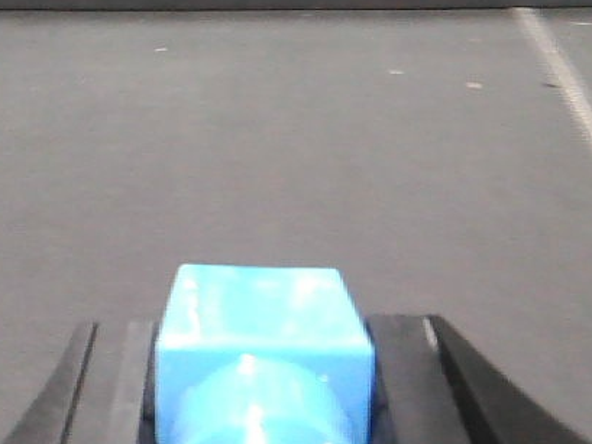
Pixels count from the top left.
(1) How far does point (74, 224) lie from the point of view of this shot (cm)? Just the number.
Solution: 67.0
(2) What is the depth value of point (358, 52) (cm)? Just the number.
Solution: 92.9
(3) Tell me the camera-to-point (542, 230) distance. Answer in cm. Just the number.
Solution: 67.7
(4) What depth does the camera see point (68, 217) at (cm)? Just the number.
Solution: 67.9
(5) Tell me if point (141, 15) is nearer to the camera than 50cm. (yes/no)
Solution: no
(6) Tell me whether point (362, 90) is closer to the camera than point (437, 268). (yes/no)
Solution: no
